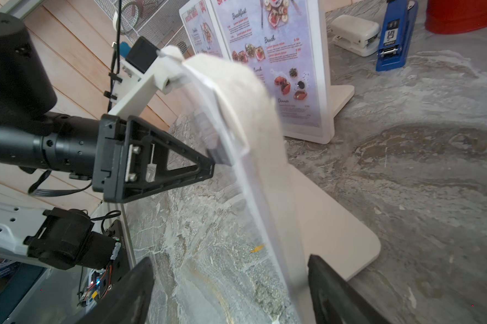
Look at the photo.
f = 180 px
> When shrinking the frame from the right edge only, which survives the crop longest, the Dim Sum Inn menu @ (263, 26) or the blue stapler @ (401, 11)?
the Dim Sum Inn menu
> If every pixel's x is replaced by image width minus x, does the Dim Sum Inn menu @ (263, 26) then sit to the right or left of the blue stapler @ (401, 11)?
right
